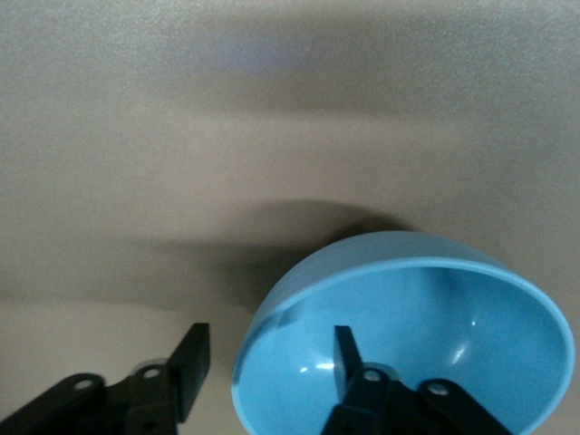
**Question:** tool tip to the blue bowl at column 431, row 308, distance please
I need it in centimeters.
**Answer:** ~9.1 cm

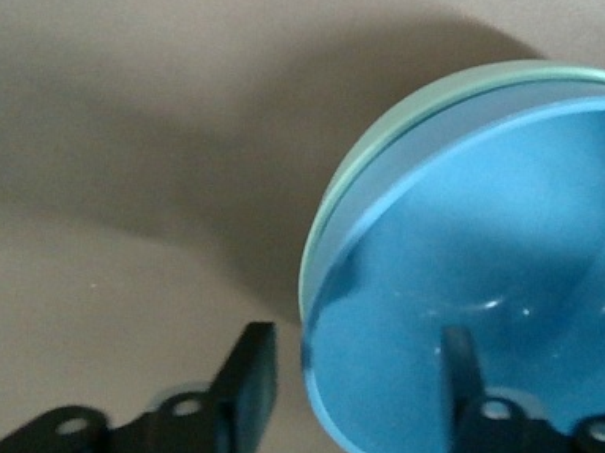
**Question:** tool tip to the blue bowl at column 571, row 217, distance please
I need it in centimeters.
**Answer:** ~9.9 cm

